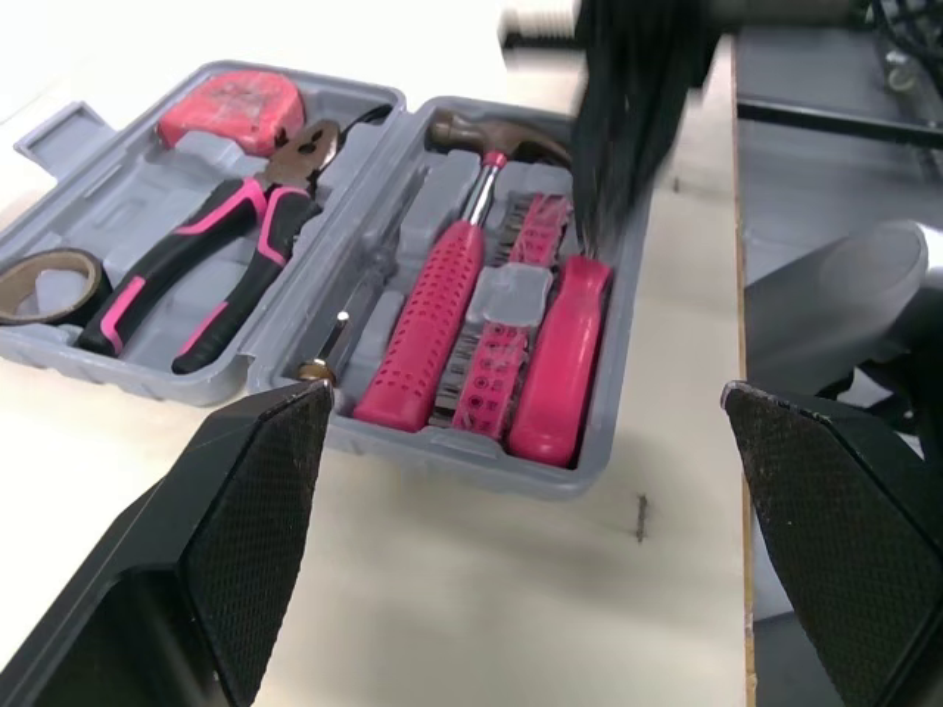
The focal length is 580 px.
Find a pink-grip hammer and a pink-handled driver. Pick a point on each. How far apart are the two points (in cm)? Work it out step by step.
Pink-grip hammer: pixel (441, 296), depth ~ 21.7 cm
Pink-handled driver: pixel (568, 354), depth ~ 20.3 cm
Offset in the image plane ~ 5.0 cm
Depth offset = 21.7 - 20.3 = 1.4 cm
Straight-line distance = sqrt(offset in the image plane**2 + depth offset**2) = sqrt(5.0**2 + 1.4**2) = 5.2 cm
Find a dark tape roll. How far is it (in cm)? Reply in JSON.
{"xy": [37, 285], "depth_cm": 22.2}
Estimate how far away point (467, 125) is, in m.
0.287
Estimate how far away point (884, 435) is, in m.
0.072
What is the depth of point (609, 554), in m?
0.174
